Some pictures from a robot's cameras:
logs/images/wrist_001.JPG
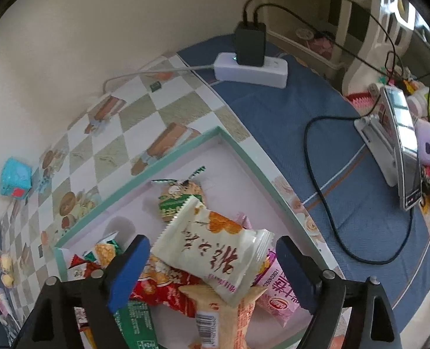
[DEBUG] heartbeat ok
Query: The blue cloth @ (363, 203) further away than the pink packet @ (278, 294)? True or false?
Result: true
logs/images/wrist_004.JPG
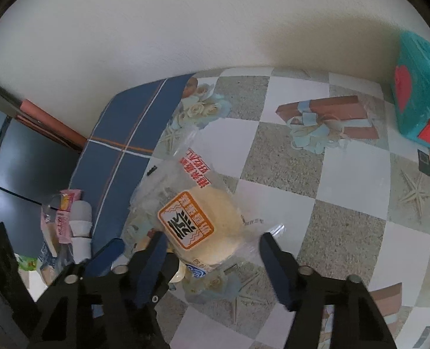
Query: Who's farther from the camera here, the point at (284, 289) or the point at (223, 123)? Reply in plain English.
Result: Probably the point at (223, 123).
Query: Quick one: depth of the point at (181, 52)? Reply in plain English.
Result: It's about 9 inches away.
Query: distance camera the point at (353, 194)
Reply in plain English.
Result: Roughly 4 inches.
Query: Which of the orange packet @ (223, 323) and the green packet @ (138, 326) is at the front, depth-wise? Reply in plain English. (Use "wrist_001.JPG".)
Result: The orange packet, by the look of it.
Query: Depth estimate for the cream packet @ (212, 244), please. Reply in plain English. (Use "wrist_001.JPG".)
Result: Roughly 5 inches from the viewpoint.
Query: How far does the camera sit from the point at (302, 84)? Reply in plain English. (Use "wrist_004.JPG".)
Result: Depth: 6 inches.
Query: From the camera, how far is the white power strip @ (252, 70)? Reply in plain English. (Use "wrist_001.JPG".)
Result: Estimated at 9 inches.
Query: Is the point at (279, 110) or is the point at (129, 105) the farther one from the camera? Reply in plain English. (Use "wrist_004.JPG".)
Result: The farther one is the point at (129, 105).
